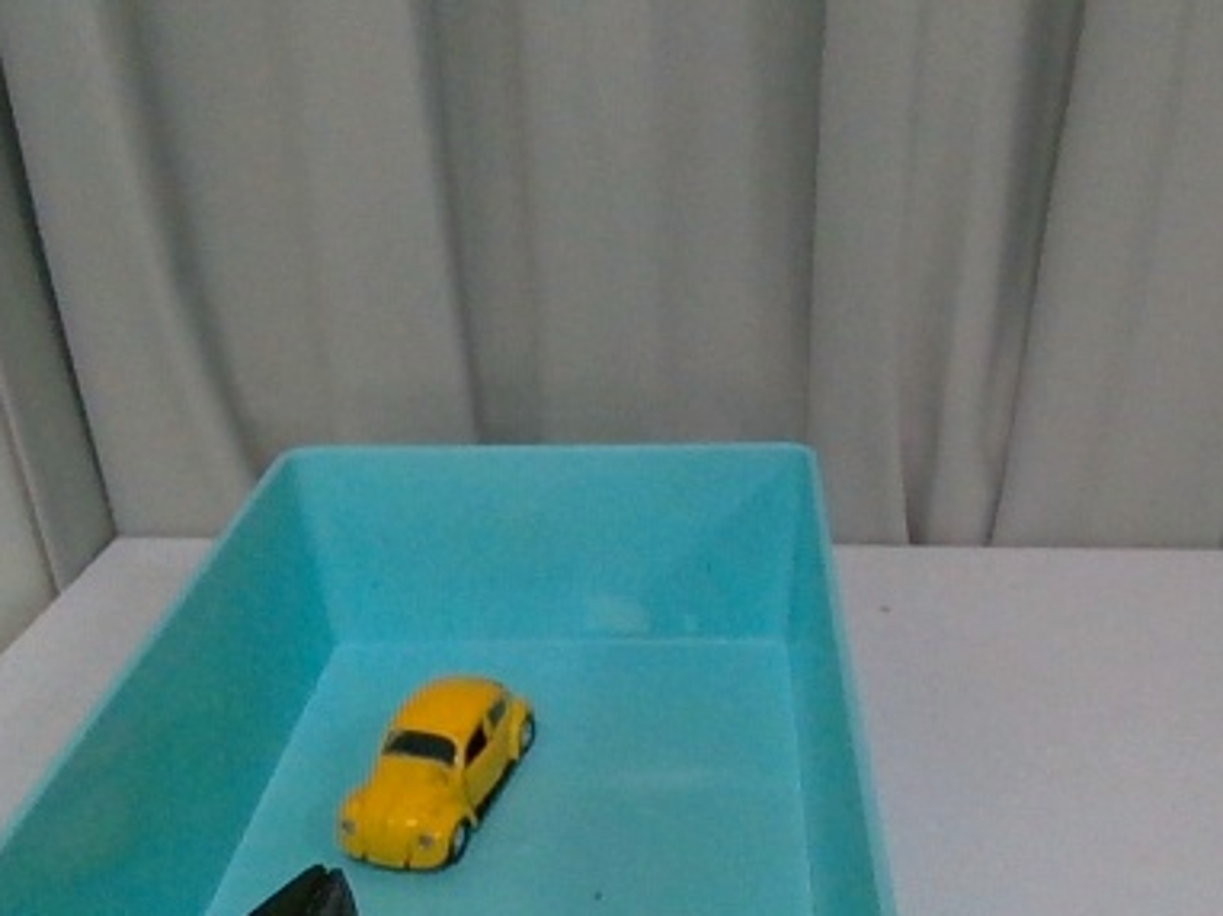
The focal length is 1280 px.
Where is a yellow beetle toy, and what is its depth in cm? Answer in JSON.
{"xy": [440, 770], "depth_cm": 45.9}
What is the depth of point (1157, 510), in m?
0.61
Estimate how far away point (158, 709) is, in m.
0.43
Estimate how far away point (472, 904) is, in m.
0.45
